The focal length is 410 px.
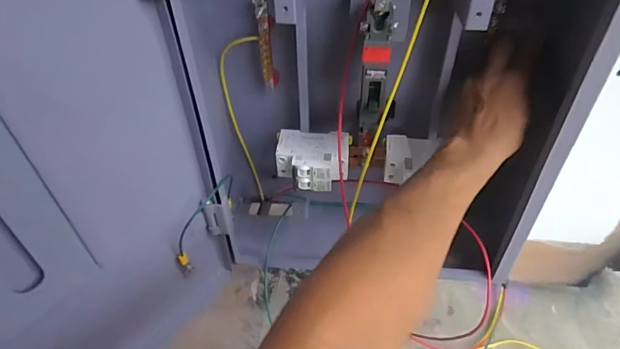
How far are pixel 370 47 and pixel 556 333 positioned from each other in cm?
63.3

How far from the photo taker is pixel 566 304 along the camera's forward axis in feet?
2.358

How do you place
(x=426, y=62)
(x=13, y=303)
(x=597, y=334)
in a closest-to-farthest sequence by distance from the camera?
(x=13, y=303) < (x=426, y=62) < (x=597, y=334)

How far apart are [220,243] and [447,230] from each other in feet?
0.975

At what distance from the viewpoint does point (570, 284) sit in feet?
2.423

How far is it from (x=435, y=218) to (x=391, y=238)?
0.048 meters

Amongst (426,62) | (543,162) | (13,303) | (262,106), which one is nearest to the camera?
(13,303)

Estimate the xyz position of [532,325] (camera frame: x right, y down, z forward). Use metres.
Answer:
(0.381, 0.257, 0.695)

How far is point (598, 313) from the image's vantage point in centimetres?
70.3

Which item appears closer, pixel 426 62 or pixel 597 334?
pixel 426 62

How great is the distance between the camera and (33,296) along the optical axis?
340 millimetres

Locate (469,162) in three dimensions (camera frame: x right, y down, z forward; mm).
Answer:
(143, -11, 361)

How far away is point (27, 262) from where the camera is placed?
0.327m

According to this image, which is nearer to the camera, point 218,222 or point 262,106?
point 218,222

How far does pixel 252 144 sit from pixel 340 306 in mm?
354

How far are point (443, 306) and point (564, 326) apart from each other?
216mm

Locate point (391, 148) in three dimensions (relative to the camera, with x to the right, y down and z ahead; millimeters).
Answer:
(98, -32, 483)

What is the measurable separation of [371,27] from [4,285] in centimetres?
36.5

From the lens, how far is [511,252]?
1.520 ft

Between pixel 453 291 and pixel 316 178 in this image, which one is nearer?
pixel 316 178

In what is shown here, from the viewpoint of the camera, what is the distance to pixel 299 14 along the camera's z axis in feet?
1.347

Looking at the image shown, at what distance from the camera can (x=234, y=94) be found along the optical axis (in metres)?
0.519

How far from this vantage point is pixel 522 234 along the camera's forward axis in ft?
1.481
